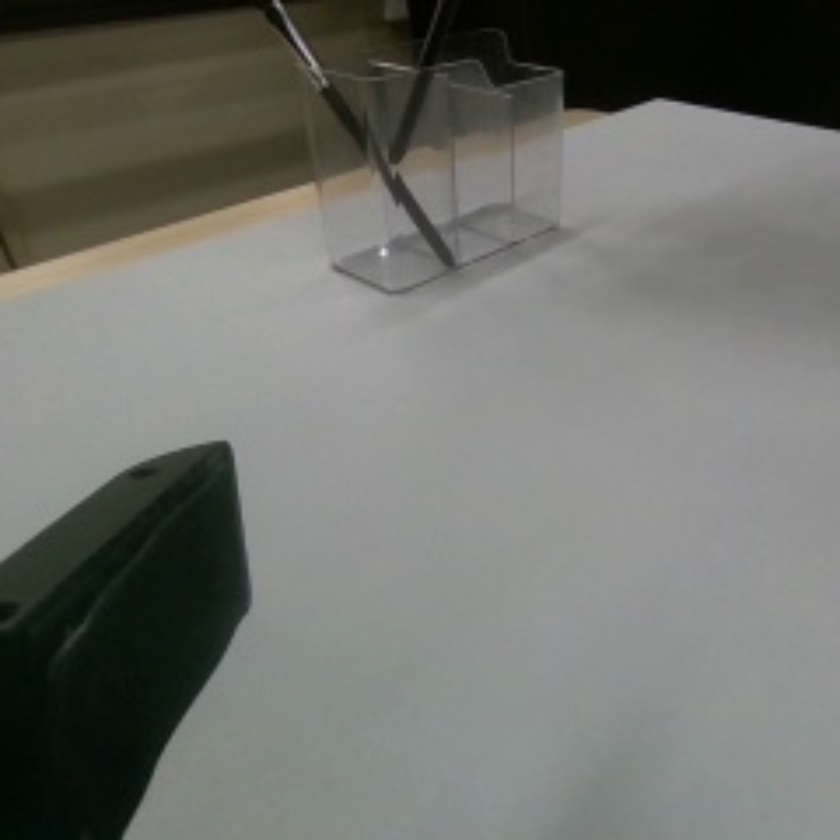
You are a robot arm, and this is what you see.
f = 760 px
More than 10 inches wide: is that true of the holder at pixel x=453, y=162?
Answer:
No
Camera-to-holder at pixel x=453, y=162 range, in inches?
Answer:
Approximately 14.3 inches
